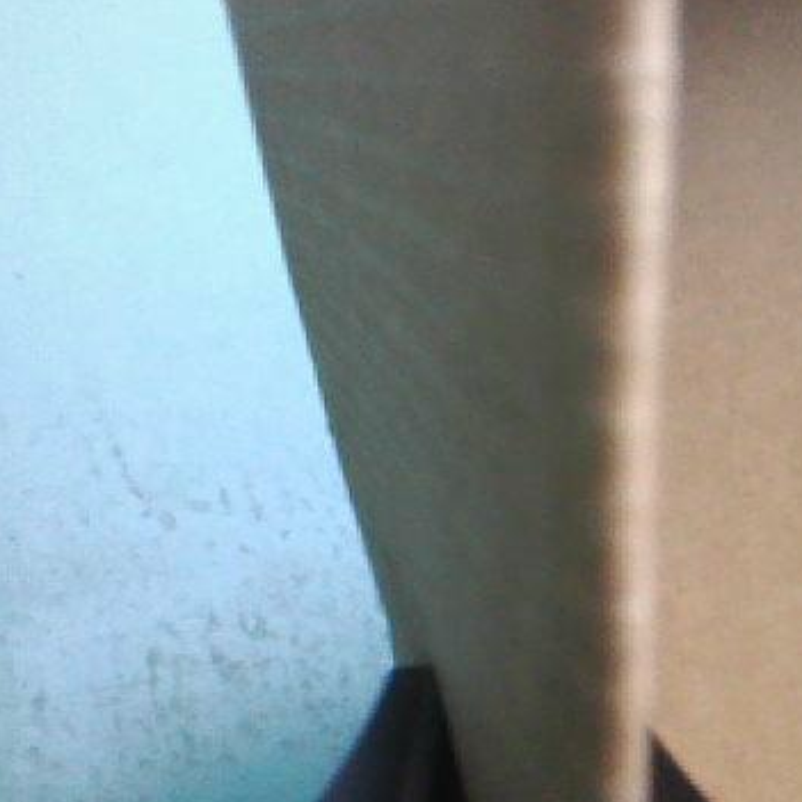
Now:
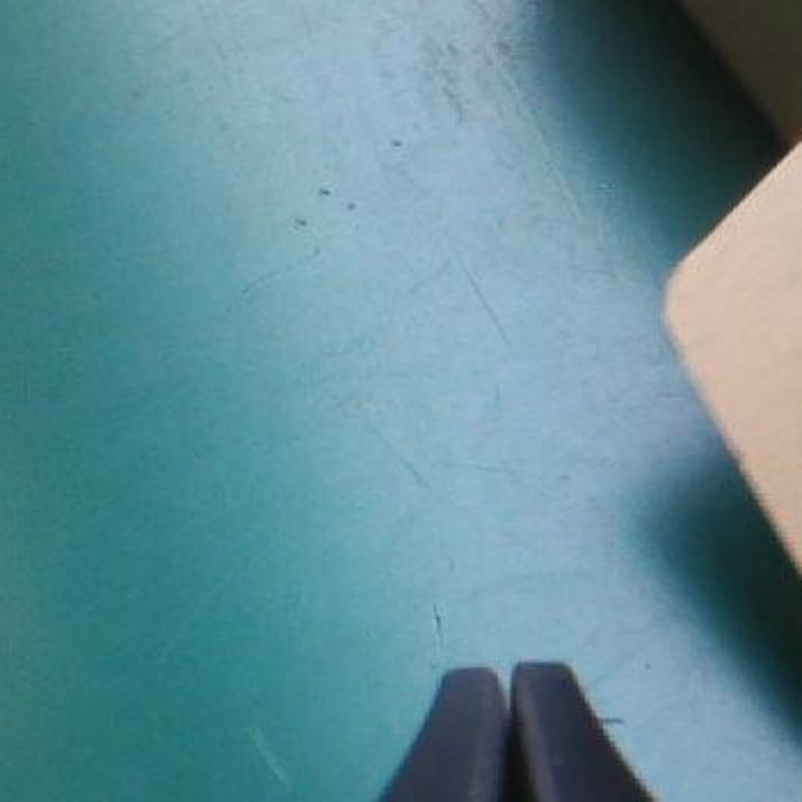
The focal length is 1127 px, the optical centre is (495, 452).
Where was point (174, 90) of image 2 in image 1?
out of view
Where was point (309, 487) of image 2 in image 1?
out of view
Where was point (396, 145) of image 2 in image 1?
out of view
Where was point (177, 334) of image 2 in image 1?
out of view
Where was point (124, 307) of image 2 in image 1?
out of view
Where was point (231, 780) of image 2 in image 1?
out of view
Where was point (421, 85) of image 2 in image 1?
out of view
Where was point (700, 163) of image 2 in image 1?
out of view
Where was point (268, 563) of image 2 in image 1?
out of view
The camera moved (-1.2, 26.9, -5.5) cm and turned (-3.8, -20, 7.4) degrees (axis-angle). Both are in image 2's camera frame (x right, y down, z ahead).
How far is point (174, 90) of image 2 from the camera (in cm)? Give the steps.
Match in image 1: out of view, so can't triangulate
Depth by eye ≈ 37.3 cm
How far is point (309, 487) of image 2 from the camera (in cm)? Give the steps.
Match in image 1: out of view, so can't triangulate
Depth by eye ≈ 31.2 cm
